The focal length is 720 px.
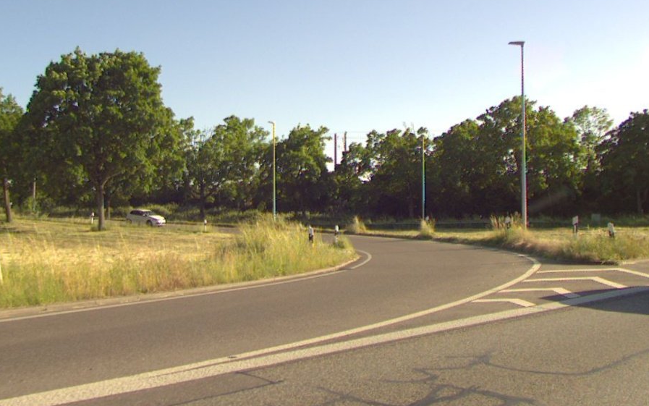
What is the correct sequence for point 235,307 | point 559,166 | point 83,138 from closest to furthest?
point 235,307
point 83,138
point 559,166

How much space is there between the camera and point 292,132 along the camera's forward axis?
78342 millimetres

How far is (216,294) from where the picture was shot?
12118mm

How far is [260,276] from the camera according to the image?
1598 cm

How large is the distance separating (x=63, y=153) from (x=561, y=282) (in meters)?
45.2

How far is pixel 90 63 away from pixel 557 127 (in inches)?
2024

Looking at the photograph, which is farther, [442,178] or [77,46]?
[442,178]

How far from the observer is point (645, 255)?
20.0 metres

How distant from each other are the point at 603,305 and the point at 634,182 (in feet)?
266

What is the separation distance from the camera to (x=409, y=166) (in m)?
75.7

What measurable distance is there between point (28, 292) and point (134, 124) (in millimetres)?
47338

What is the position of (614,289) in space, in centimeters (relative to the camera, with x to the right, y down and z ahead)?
(462, 135, 1249)

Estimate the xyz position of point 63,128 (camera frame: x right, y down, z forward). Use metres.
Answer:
(-19.33, -5.33, 51.01)

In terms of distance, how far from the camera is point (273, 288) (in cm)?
1334

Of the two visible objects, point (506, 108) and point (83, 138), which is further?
point (506, 108)

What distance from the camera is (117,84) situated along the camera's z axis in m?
52.8

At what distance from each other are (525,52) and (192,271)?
2370 centimetres

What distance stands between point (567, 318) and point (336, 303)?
10.00 ft

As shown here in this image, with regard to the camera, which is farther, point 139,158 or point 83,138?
point 83,138

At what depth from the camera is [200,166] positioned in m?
76.7

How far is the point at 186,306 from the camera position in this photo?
1044 cm

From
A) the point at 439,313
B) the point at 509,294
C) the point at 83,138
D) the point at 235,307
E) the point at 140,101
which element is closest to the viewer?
the point at 439,313

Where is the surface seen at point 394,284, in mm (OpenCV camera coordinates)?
(1259, 1455, 13834)
